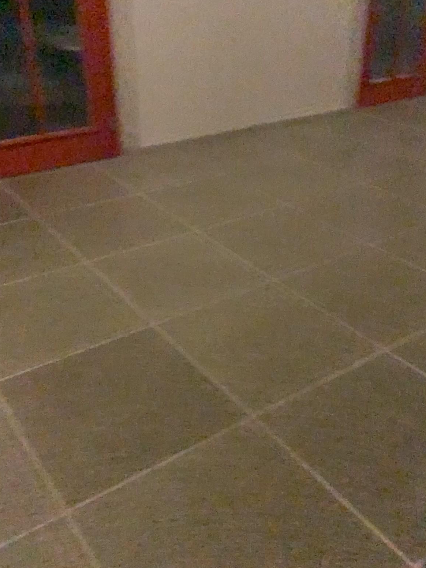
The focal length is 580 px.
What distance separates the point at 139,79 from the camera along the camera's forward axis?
4212mm

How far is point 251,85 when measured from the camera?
15.7ft

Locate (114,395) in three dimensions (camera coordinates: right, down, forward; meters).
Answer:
(-0.35, 0.40, 2.09)

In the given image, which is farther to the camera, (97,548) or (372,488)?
(372,488)

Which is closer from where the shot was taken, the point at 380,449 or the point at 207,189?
the point at 380,449

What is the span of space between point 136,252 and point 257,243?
65cm

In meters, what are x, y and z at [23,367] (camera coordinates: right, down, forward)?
(-0.72, 0.32, 2.22)

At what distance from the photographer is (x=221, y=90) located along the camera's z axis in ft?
15.2

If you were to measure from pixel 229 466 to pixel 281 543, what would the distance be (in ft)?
1.00

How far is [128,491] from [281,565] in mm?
492

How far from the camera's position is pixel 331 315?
2.53 metres

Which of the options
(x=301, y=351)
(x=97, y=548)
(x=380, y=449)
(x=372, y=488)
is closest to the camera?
(x=97, y=548)

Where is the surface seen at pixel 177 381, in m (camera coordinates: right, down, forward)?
(-0.13, 0.36, 2.16)

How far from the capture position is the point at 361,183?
3.94 meters

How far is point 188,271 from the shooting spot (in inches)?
113

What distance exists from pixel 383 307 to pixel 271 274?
0.57 meters

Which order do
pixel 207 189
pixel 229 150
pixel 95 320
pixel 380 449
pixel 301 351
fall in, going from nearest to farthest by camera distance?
pixel 380 449, pixel 301 351, pixel 95 320, pixel 207 189, pixel 229 150

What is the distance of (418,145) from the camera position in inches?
186

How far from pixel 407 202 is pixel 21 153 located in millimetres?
2577

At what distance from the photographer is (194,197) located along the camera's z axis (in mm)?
3718

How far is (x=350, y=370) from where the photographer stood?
2.21 metres

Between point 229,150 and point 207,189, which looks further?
point 229,150

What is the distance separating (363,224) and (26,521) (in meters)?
2.44
